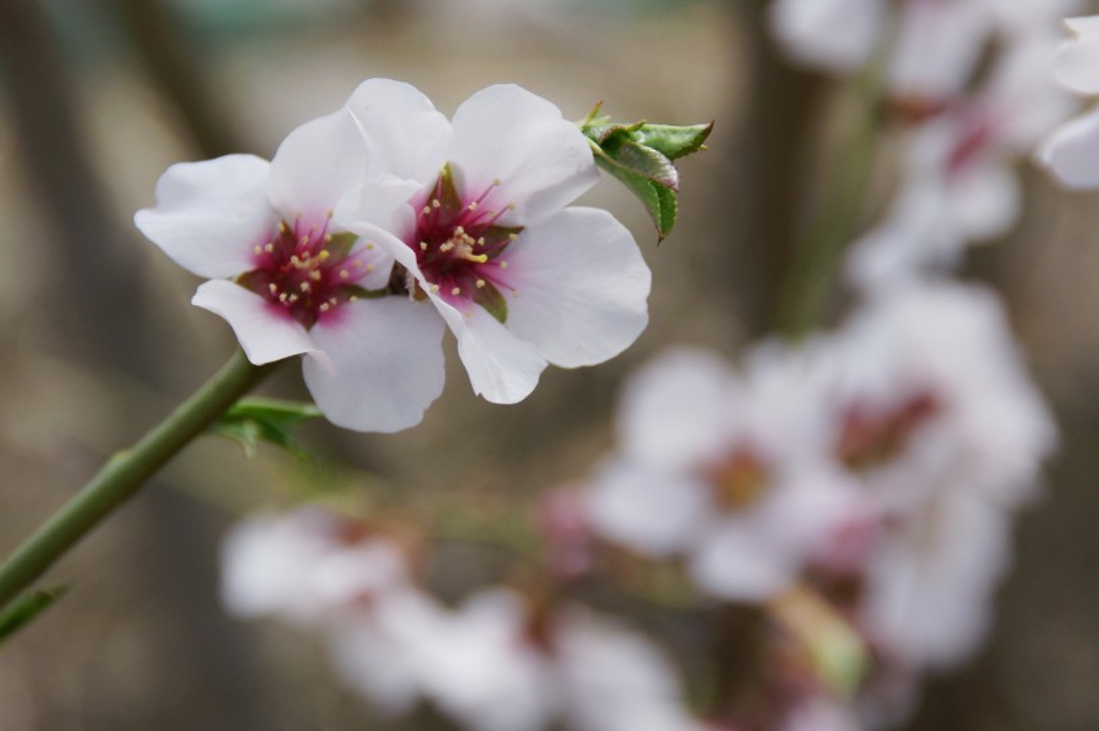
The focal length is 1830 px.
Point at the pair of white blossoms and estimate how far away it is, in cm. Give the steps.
Pixel: (408, 252)
Edges: (138, 228), (649, 272)
Span in the image = sqrt((649 - 138)^2 + (272 - 228)^2) = 513 px
True span: about 6.2 cm
Depth = focal length * true span / span in the image = 1830 * 6.2 / 513 = 22.1 cm
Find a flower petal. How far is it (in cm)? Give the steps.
Pixel: (578, 288)
Edges: (571, 208), (583, 364)
Span in the image = sqrt((583 - 571)^2 + (364 - 208)^2) = 156 px
True span: about 1.9 cm
Depth = focal length * true span / span in the image = 1830 * 1.9 / 156 = 22.3 cm
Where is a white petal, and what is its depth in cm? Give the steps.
Pixel: (475, 335)
Edges: (363, 222), (530, 392)
Span in the image = sqrt((530 - 363)^2 + (392 - 222)^2) = 238 px
True span: about 2.8 cm
Depth = focal length * true span / span in the image = 1830 * 2.8 / 238 = 21.5 cm
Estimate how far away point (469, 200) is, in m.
0.226
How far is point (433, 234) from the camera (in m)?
0.231
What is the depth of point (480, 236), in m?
0.231
